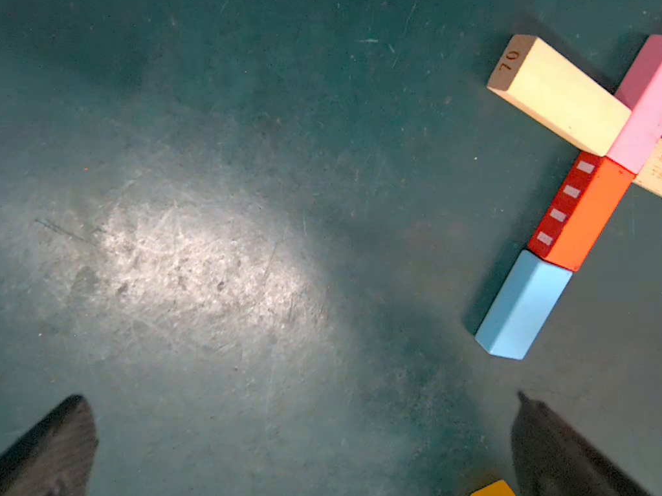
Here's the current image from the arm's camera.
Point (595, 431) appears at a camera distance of 35.1 centimetres.
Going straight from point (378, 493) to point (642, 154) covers 23.5 centimetres.
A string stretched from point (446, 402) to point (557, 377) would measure 8.2 centimetres.
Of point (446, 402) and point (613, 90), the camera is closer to point (613, 90).
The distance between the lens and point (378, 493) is 29.4 centimetres.
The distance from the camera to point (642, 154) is 22.4 centimetres.
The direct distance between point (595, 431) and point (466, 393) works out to 13.8 centimetres.
